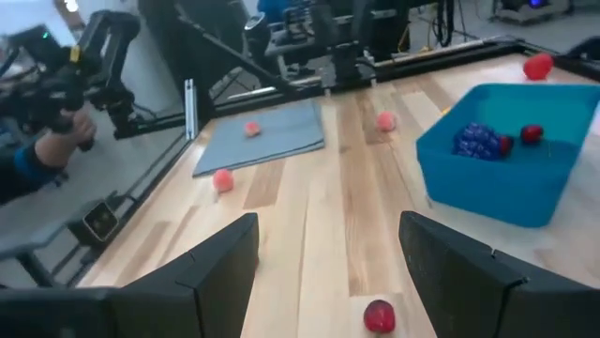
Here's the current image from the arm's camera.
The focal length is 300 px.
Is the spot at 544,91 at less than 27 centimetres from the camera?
No.
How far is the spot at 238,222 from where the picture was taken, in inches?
3.8 inches, roughly.
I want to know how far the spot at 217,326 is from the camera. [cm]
I'd estimate 6.8 centimetres.
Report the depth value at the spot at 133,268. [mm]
Its depth is about 352 millimetres.
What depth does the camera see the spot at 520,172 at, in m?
0.243 metres or so.
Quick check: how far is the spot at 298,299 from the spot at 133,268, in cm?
Approximately 21.2 centimetres.
